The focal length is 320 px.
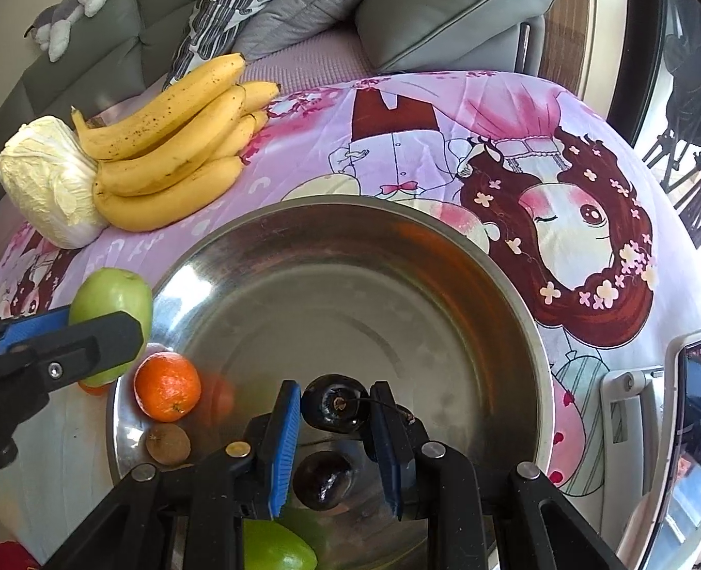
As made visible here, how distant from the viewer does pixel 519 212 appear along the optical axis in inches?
7.26

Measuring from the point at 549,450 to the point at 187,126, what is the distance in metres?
0.329

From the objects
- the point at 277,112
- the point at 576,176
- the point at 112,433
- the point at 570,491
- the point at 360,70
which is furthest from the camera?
the point at 360,70

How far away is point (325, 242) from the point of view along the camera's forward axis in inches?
7.50

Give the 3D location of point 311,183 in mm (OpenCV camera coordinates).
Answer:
(-30, -79, 236)

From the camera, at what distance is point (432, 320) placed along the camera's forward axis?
16.4 cm

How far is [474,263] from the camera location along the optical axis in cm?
14.3

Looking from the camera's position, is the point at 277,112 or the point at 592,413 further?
the point at 277,112

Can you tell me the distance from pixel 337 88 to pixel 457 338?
1.082ft

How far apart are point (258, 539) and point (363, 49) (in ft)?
1.819

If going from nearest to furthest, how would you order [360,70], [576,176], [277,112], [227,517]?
[227,517] < [576,176] < [277,112] < [360,70]

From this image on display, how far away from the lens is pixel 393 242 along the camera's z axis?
17.4 centimetres

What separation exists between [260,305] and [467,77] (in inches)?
13.66

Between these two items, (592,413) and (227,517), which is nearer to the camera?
(227,517)

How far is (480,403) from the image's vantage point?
13.4 centimetres

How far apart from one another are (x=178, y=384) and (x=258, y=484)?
10.3 centimetres

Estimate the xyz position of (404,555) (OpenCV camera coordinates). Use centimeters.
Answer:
(2.8, 12.3, 10.5)

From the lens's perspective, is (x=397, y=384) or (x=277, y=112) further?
(x=277, y=112)

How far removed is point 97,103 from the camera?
738mm

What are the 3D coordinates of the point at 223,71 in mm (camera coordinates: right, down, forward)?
(-103, -183, 208)

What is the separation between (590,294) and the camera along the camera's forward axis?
0.149 m

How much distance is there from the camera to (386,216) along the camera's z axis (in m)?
0.170

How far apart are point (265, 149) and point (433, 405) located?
0.878 feet
